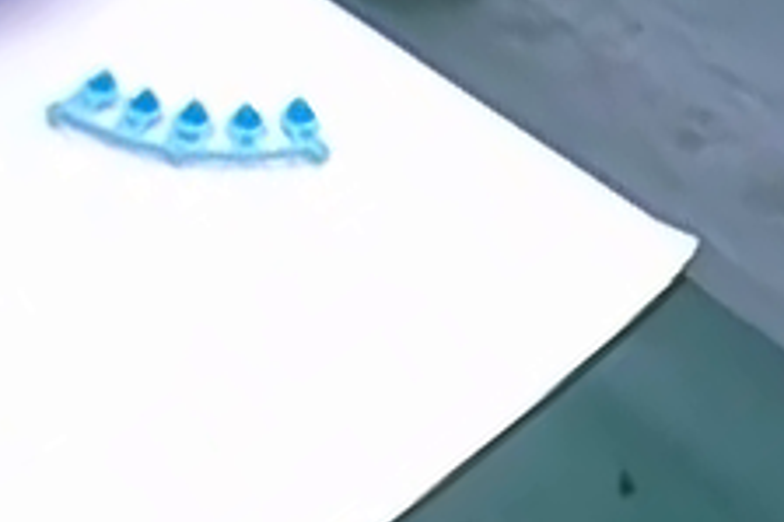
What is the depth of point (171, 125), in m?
0.667
